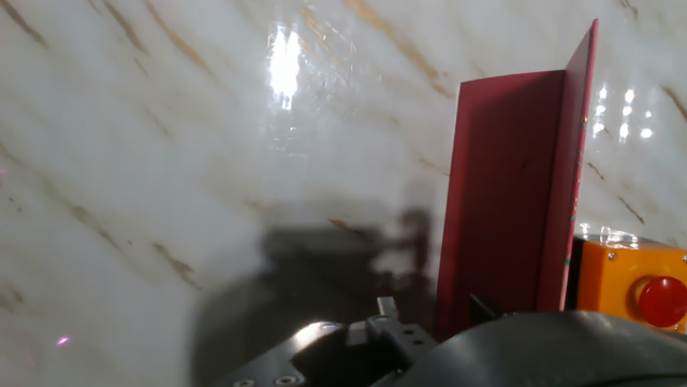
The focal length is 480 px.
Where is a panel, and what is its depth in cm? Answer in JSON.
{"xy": [513, 204], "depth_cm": 36.3}
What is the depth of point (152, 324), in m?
0.414
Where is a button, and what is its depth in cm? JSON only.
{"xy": [661, 299], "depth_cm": 37.6}
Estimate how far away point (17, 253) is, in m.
0.394
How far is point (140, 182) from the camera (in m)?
0.400
